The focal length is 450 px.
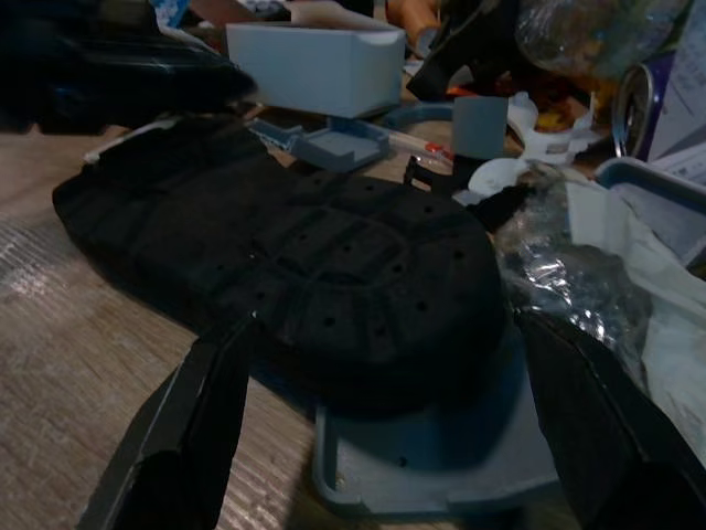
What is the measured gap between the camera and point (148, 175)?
193mm

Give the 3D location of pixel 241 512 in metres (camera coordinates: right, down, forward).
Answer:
(-0.027, 0.061, 0.107)

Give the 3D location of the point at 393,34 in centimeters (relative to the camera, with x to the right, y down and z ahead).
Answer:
(2.5, -13.9, 27.8)

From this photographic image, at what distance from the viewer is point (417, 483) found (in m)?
0.108

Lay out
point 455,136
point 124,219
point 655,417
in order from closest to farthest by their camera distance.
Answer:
point 655,417 < point 124,219 < point 455,136

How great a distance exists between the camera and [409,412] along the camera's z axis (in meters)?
0.119

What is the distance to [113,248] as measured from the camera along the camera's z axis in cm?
16.5

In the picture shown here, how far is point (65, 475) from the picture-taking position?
114 millimetres

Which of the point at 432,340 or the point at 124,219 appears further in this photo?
the point at 124,219

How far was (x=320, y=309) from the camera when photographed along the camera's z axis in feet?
0.397

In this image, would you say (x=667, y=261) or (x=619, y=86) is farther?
(x=619, y=86)

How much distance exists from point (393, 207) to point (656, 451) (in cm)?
10.1

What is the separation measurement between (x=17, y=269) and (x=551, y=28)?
0.278 meters

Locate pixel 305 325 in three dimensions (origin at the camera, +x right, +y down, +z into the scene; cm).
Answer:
(-1.3, 1.7, 11.9)

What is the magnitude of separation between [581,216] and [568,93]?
200 mm

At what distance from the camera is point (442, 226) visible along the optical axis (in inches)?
5.41

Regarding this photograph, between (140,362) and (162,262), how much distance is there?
34 millimetres

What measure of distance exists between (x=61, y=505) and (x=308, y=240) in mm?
93

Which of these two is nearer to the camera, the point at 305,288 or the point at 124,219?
the point at 305,288

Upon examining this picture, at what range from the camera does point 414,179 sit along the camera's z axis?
8.92 inches

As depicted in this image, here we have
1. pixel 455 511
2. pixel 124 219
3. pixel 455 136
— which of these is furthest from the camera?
pixel 455 136

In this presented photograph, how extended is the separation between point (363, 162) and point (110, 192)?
0.414ft

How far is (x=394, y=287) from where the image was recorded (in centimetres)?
12.2
